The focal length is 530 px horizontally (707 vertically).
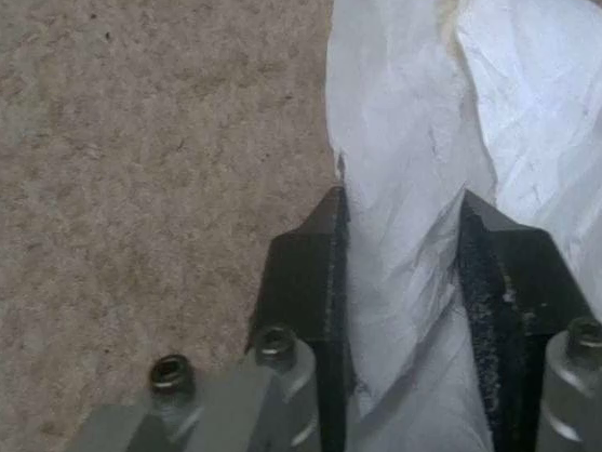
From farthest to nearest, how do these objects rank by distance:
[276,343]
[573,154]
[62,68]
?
[62,68] > [573,154] > [276,343]

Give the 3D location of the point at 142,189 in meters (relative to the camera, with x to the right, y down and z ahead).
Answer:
(-0.040, -0.007, 0.141)

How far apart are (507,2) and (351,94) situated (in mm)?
49

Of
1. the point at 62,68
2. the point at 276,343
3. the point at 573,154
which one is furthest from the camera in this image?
the point at 62,68

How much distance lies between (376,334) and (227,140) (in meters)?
0.06

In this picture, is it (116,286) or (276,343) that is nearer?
(276,343)

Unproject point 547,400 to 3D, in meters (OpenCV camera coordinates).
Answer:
(0.039, 0.021, 0.078)

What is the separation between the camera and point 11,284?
0.418 feet

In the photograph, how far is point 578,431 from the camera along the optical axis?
0.07 meters

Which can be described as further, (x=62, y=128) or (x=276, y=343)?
(x=62, y=128)

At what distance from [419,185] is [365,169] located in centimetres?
1.4

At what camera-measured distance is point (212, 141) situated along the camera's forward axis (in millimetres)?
150

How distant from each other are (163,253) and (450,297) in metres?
0.07

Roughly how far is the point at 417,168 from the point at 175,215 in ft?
0.20

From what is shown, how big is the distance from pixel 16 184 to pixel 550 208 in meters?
0.13

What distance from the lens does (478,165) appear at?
129mm

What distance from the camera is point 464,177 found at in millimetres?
128

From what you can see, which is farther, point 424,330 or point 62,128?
point 62,128

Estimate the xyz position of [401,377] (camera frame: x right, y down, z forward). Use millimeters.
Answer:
(22, 25, 112)

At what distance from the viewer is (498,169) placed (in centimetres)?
12.8

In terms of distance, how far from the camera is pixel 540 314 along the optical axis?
84 millimetres

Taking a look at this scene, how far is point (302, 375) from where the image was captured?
81 mm

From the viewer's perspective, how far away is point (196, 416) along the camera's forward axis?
81 mm
